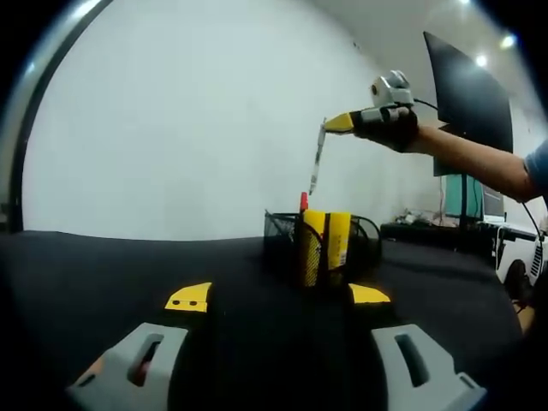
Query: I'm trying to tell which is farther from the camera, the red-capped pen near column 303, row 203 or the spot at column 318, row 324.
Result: the red-capped pen near column 303, row 203
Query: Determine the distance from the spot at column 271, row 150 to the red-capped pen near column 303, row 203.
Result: about 37.8cm
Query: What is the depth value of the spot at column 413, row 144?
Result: about 23.1cm
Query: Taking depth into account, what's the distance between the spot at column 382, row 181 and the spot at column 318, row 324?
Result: about 125.2cm
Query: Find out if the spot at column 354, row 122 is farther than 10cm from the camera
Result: yep
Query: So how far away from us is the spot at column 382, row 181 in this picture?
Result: about 113.8cm
